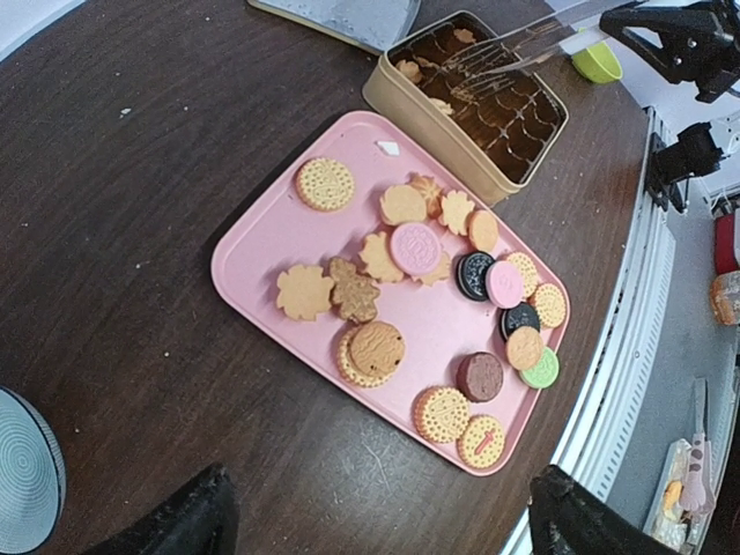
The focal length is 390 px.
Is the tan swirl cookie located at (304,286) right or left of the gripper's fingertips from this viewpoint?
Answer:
left
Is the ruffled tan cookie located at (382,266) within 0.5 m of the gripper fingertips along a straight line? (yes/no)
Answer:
yes
